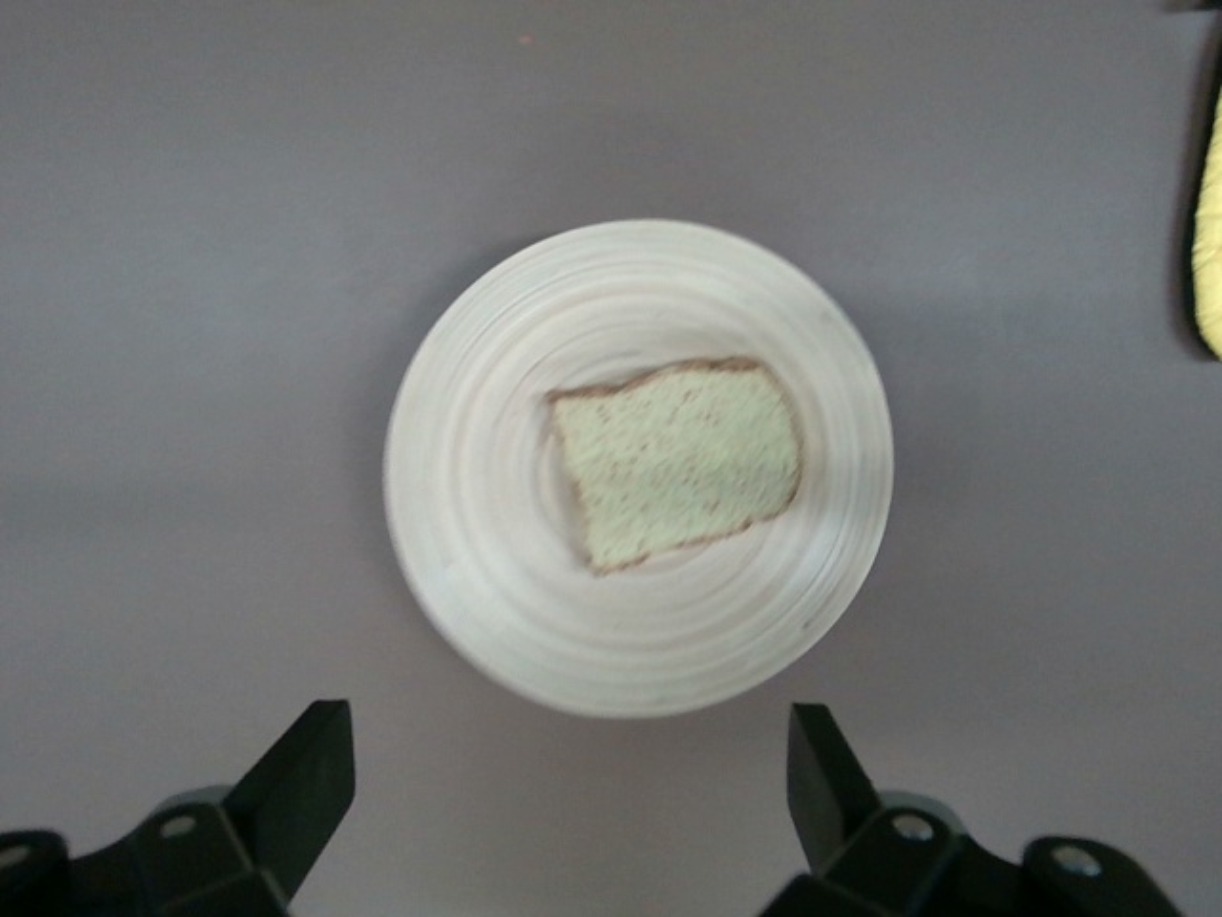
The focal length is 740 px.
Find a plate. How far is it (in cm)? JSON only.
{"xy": [608, 300], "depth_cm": 43.3}
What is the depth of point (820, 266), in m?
0.465
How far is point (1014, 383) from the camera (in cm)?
49.4
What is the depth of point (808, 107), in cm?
44.3
